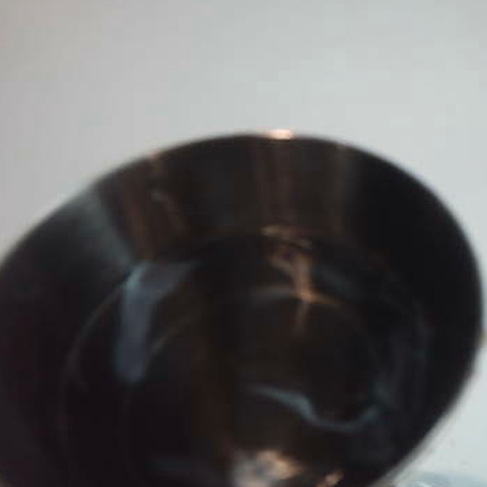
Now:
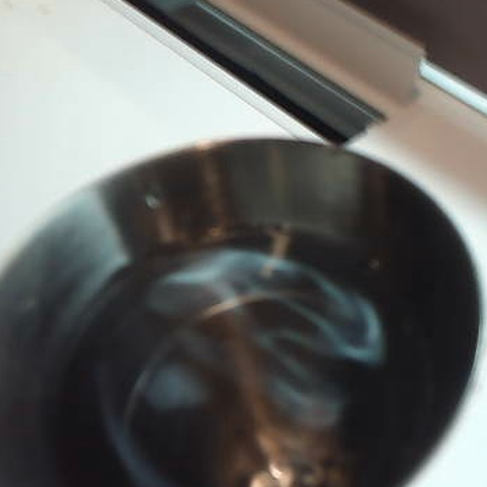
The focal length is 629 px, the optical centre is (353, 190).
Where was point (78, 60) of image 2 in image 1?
out of view
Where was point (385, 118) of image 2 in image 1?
out of view
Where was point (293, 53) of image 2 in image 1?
out of view
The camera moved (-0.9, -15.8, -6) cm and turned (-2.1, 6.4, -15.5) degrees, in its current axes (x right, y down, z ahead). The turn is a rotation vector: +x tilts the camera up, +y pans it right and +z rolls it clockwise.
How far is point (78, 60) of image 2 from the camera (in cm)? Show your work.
In image 1: out of view, so can't triangulate
Depth by eye: about 51.4 cm
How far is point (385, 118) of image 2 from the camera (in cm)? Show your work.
In image 1: out of view, so can't triangulate
Depth by eye: about 53.1 cm
